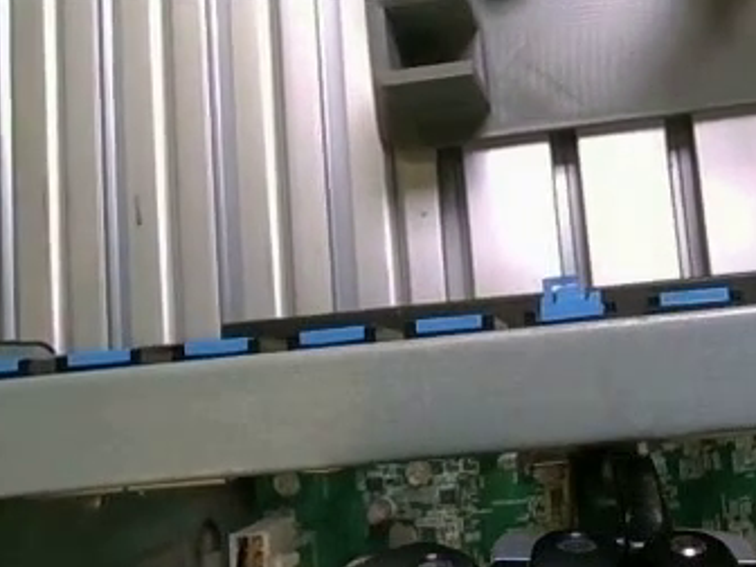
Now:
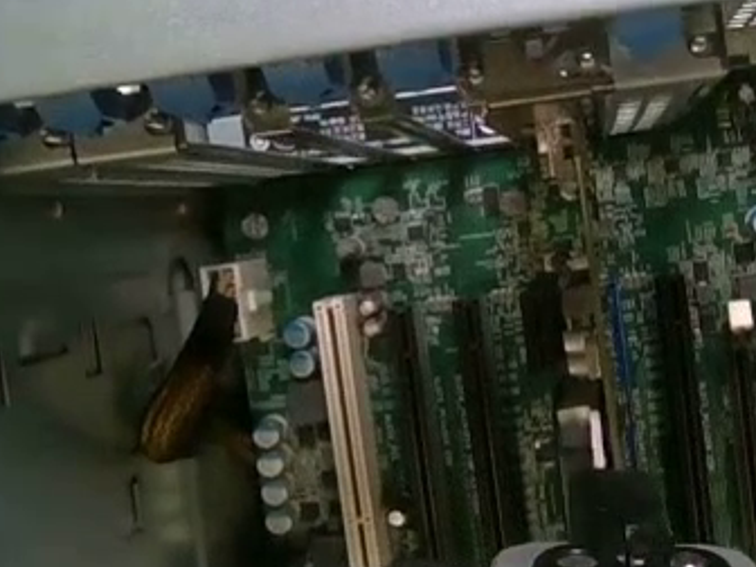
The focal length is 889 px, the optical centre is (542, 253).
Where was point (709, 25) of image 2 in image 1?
out of view
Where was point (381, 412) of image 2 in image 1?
out of view
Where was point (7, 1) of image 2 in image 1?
[82, 394]
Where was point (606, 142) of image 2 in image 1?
hidden
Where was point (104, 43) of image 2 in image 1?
[171, 441]
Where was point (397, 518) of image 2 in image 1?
out of view
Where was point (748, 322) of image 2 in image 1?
out of view
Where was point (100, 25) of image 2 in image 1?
[169, 423]
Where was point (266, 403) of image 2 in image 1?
out of view
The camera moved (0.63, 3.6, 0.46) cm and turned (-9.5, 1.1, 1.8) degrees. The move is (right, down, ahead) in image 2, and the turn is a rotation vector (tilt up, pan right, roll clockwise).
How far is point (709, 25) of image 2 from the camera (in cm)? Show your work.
In image 1: out of view, so can't triangulate
Depth ~ 15.7 cm
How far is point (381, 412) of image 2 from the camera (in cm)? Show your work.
In image 1: out of view, so can't triangulate
Depth ~ 27.6 cm
